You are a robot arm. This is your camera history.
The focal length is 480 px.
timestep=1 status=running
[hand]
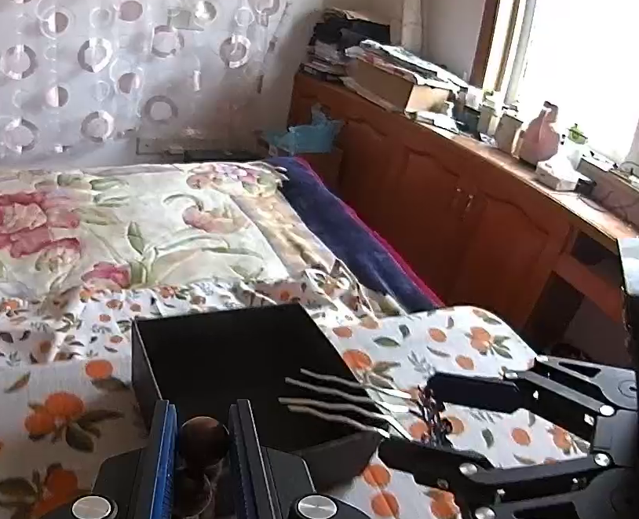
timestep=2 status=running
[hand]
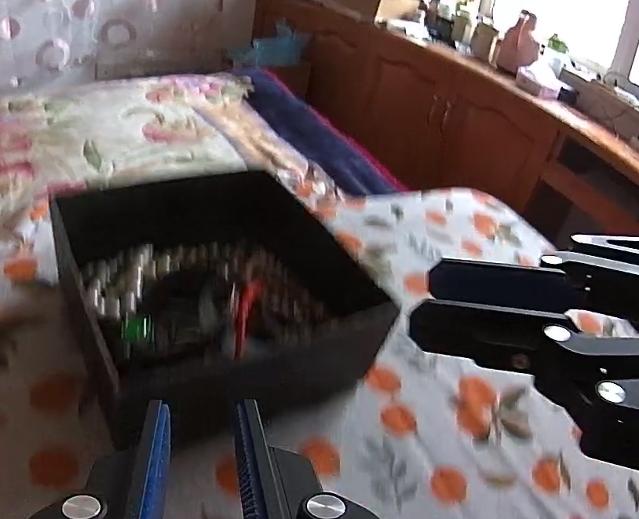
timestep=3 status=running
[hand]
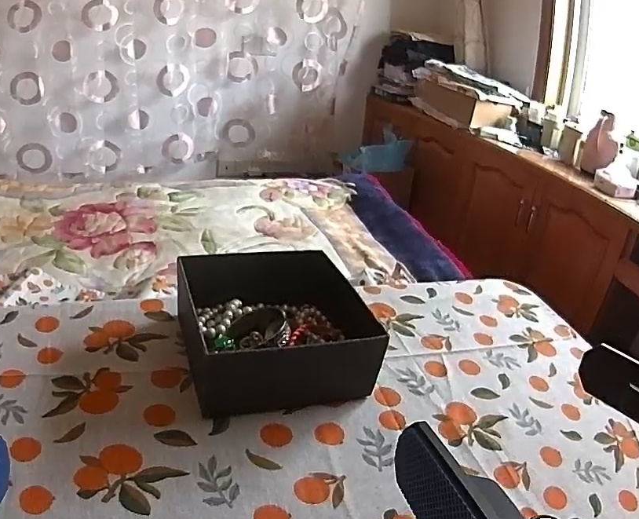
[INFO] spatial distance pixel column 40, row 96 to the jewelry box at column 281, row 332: 6.4 feet
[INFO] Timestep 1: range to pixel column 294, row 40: 7.1 feet
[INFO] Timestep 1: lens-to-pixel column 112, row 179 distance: 4.0 feet
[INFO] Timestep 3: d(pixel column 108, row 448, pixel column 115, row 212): 3.4 feet
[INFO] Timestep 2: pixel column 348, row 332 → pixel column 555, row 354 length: 0.3 feet
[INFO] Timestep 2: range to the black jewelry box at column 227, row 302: 0.7 feet
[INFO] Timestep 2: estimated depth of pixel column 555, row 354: 0.4 feet
